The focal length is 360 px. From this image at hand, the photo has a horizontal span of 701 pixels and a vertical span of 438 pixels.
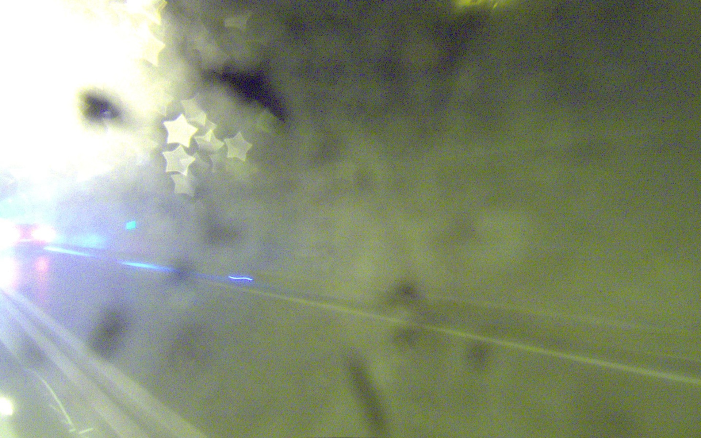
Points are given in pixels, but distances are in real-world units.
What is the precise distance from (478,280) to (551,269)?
1122 mm

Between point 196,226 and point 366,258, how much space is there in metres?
7.89

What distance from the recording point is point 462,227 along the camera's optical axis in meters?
6.60

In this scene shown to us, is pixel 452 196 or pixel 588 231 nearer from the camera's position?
pixel 588 231

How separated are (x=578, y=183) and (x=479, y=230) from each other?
1651 mm

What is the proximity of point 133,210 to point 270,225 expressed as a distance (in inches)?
431

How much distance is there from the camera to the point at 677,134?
4704 millimetres

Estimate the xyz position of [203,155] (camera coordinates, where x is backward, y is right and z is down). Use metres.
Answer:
(-12.60, -4.90, -2.10)

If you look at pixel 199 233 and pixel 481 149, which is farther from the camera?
pixel 199 233

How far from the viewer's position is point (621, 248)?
5.06m

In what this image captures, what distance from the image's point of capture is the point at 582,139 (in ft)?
17.7

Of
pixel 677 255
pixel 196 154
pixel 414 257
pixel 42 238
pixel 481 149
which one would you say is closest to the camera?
pixel 677 255

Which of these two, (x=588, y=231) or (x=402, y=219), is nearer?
(x=588, y=231)

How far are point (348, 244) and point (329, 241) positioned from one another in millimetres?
579

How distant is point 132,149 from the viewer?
1562 cm

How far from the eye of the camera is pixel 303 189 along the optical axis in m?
9.49

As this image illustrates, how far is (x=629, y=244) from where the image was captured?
502cm

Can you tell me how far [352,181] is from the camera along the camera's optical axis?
8.39 meters

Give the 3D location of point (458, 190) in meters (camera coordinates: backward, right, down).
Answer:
(-6.71, 2.09, -0.49)

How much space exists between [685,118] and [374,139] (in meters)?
4.89

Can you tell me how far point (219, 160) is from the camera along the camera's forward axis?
11.9 metres

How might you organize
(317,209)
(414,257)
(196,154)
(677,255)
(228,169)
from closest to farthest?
(677,255)
(414,257)
(317,209)
(228,169)
(196,154)

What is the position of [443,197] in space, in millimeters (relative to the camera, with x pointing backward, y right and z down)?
(-6823, 1851, -367)
